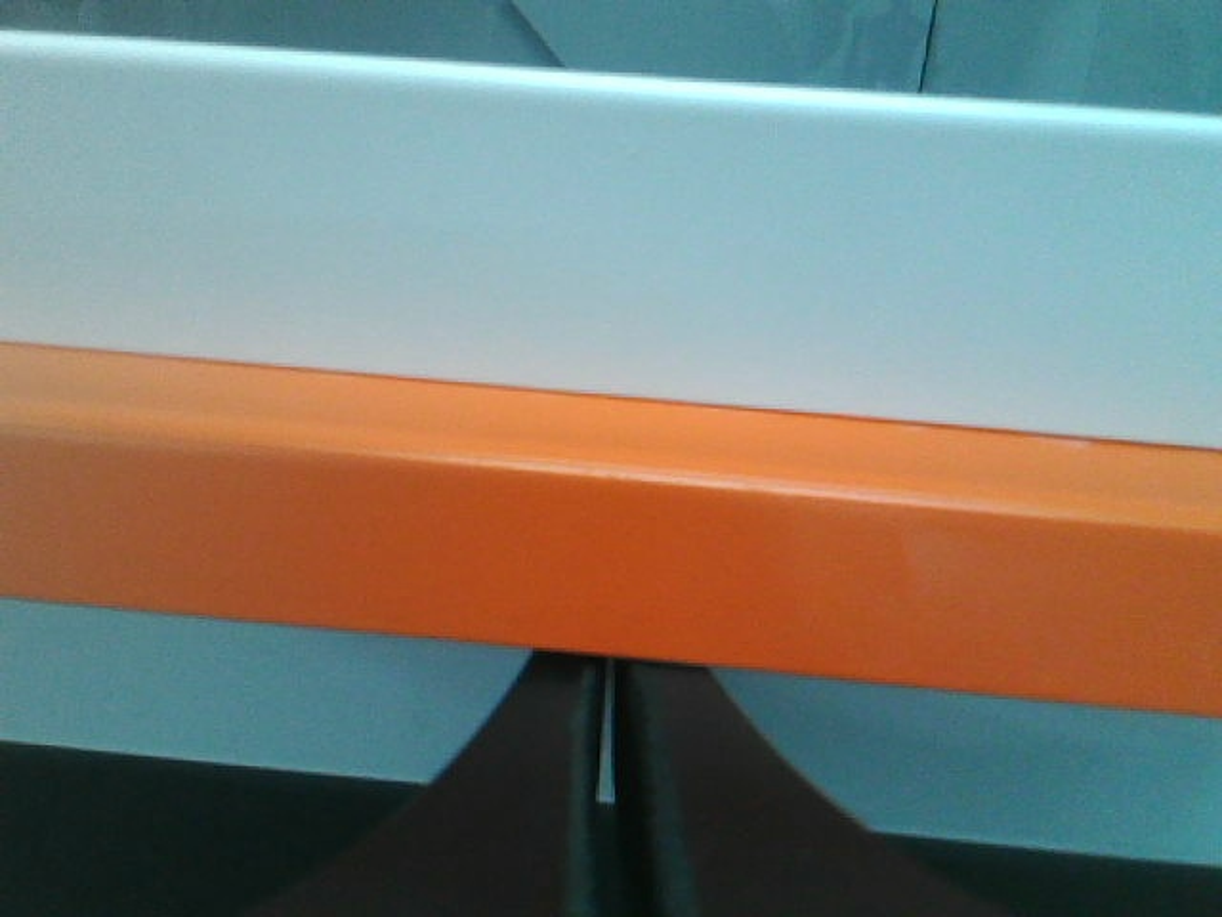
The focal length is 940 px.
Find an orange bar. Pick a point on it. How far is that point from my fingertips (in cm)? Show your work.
Where the fingertips would meet: at (616, 665), depth: about 12.0 cm
Orange bar: at (1016, 564), depth: about 9.2 cm
Ahead = object depth - fingertip depth = 9.2 - 12.0 = -2.8 cm
Right of the fingertips: about 3.9 cm
Down from the fingertips: about -1.7 cm
Distance = sqrt(ahead^2 + right^2 + down^2) = sqrt((-2.8)^2 + 3.9^2 + (-1.7)^2) = 5.1 cm
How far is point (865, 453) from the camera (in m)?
0.105
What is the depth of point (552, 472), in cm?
9.5
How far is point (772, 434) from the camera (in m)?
0.109
